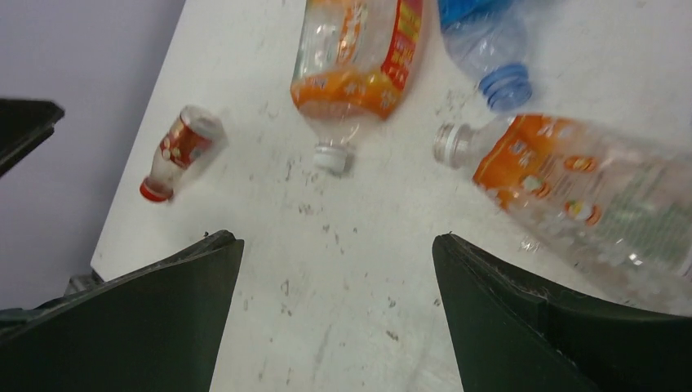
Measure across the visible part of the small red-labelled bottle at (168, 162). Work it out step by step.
Real size ≈ 15.1 cm
Endpoints: (142, 193), (211, 113)
Size in the image = √((211 - 142)² + (193 - 113)²) = 106 px
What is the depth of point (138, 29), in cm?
64.6
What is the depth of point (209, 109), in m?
0.514
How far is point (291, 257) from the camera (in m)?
0.351
